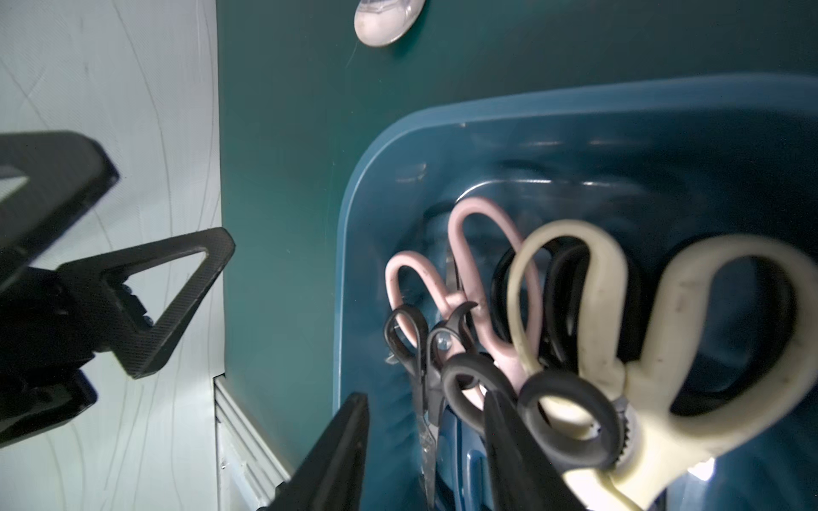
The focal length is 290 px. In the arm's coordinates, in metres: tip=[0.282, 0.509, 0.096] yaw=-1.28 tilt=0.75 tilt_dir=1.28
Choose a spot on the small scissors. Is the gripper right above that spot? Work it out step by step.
Small scissors: pixel (674, 442)
Spot straight below the gripper: (449, 386)
Gap right in the image ≈ 0.069 m
Gap up in the image ≈ -0.007 m
Image right, in the arm's axes = (cos(yaw), sin(yaw)) = (cos(-1.28), sin(-1.28)) = (0.287, -0.958)
Image up, in the arm's axes = (-sin(yaw), cos(yaw)) = (0.958, 0.287)
Move = gap right · image right + gap up · image up = 0.069 · (0.287, -0.958) + (-0.007) · (0.958, 0.287) = (0.013, -0.068) m
Goal = tip + move = (0.282, 0.509) + (0.013, -0.068) = (0.295, 0.441) m
Distance to move = √(0.013² + (-0.068)²) = 0.069 m
Lined up (within 0.02 m)? 0.069 ≥ 0.02, so no
